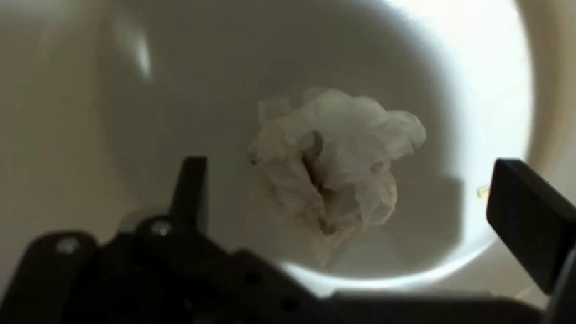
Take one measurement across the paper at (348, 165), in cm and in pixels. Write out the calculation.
True size ≈ 5.6 cm
Edges: (301, 94), (386, 222)
Size in pixels = √((386 - 301)² + (222 - 94)²) = 154 px
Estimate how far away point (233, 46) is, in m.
0.198
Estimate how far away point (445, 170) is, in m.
0.209
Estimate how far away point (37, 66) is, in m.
0.160
